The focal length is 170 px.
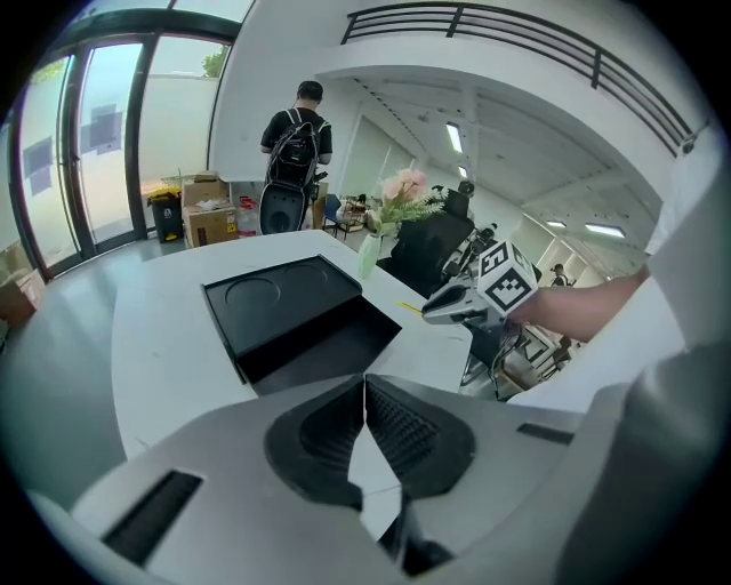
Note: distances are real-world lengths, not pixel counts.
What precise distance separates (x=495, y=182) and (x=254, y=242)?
6.055 metres

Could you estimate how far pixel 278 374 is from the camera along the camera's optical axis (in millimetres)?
223

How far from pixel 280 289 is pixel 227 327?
10.5 centimetres

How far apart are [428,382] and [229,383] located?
0.333m

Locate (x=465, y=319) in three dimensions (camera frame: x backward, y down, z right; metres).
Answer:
(-0.273, 0.048, 0.174)

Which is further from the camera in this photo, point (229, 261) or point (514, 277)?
point (229, 261)

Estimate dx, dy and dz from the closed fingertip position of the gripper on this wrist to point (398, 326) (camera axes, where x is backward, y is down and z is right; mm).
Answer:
(-199, 10, 52)

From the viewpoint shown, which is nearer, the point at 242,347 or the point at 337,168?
the point at 242,347

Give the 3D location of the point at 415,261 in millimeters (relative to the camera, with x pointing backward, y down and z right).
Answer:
(-1400, -256, 419)

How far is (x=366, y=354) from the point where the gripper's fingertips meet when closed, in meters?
0.203

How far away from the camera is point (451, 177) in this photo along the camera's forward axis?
14.158 ft

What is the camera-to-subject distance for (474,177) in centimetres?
409.1

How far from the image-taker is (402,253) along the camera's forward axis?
144.9 centimetres

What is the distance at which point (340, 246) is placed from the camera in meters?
0.652

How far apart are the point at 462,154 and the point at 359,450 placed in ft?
18.160

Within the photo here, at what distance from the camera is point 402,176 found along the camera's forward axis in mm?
358

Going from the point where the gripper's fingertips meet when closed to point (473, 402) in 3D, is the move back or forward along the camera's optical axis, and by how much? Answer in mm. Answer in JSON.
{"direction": "back", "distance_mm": 51}

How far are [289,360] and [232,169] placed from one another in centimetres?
266.4

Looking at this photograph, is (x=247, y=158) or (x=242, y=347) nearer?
(x=242, y=347)

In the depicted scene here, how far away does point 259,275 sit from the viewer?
280mm

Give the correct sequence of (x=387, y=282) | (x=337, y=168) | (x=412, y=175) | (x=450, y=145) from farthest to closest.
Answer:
(x=450, y=145) > (x=337, y=168) > (x=387, y=282) > (x=412, y=175)

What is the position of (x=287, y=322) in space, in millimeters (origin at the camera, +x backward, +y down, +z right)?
(-227, 44, -109)

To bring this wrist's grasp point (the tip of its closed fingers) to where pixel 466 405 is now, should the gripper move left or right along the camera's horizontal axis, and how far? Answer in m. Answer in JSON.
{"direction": "right", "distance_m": 0.034}

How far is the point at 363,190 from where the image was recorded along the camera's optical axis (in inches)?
154.80

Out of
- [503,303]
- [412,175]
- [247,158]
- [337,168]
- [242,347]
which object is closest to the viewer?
[242,347]

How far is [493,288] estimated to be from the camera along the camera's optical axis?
206mm

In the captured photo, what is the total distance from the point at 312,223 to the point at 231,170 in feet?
4.314
